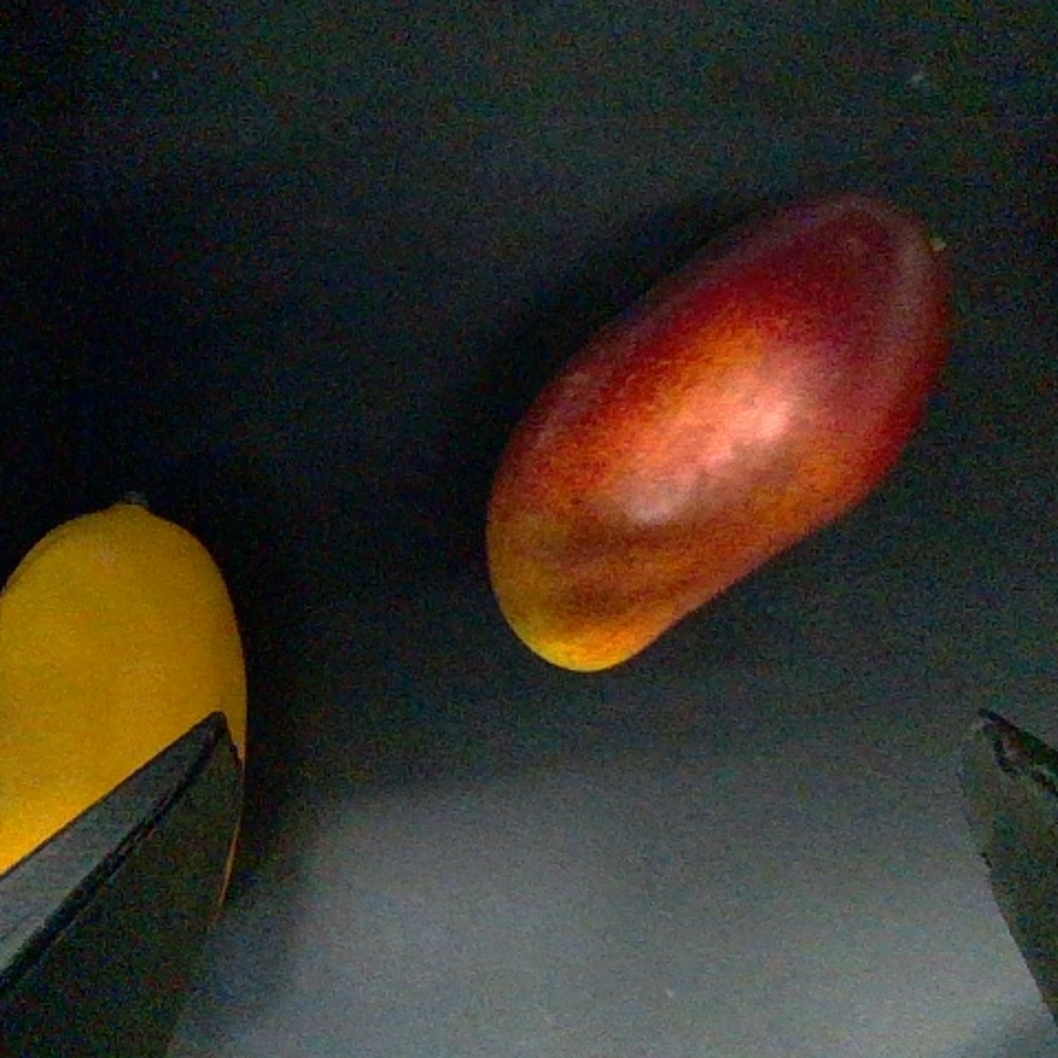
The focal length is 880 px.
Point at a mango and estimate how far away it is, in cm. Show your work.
Pixel: (717, 430)
Endpoints: (489, 577), (944, 266)
Size in pixels = √((944 − 489)² + (577 − 266)²) = 551 px
True size ≈ 10.9 cm
Depth = focal length × true size ÷ size in pixels = 880 × 10.9 ÷ 551 = 17.4 cm
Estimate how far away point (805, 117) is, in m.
0.230
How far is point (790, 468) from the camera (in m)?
0.162
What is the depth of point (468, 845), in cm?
21.1
